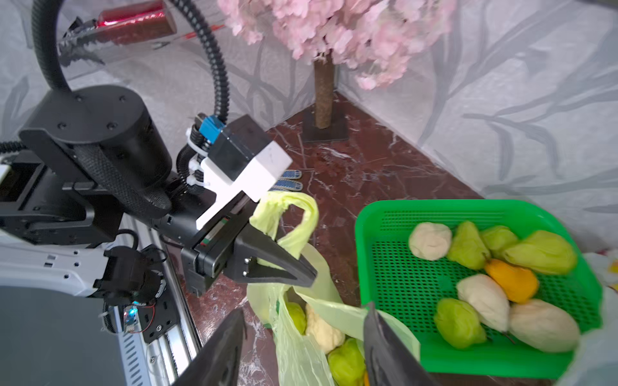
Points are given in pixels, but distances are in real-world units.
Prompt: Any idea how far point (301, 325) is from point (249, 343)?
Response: approximately 12.4 cm

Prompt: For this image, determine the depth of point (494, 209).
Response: approximately 43.5 cm

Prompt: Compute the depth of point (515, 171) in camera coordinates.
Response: approximately 48.8 cm

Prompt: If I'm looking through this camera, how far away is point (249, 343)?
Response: approximately 42.8 cm

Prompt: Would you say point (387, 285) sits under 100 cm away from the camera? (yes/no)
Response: yes

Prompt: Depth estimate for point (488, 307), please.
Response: approximately 36.8 cm

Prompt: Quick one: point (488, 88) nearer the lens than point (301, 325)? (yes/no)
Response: no

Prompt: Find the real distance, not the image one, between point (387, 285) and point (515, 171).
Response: approximately 37.9 cm

